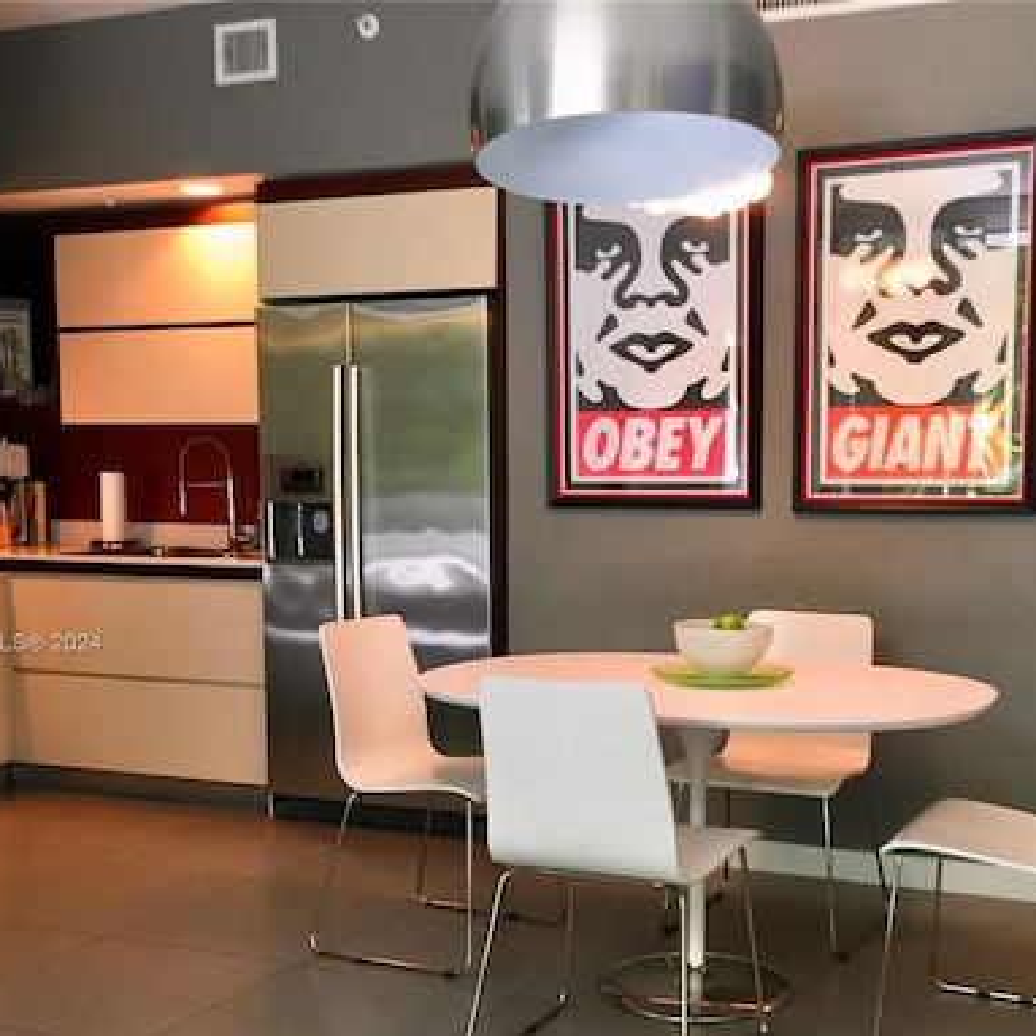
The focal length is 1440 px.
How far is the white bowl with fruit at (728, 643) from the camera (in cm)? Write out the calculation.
Endpoints: (676, 652), (772, 641)
Actual span: about 21.1 cm
Span in the image = sqrt((772 - 676)^2 + (652 - 641)^2) = 97 px
Distance = focal length * actual span / span in the image = 1440 * 21.1 / 97 = 313.2 cm
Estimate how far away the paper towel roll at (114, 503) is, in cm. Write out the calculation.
Endpoints: (112, 469), (114, 546)
Actual span: about 30.4 cm
Span in the image = sqrt((114 - 112)^2 + (546 - 469)^2) = 77 px
Distance = focal length * actual span / span in the image = 1440 * 30.4 / 77 = 568.5 cm
